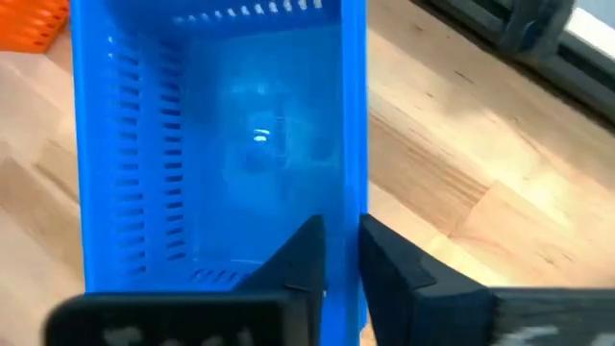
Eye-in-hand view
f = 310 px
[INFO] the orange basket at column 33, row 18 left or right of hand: left
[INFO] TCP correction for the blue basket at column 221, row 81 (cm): 6.3 to the left, then 4.3 up
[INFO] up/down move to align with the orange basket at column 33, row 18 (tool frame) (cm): 7.8 up
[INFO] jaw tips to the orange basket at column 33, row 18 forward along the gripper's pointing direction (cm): 11.3
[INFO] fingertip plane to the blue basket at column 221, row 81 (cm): 9.0
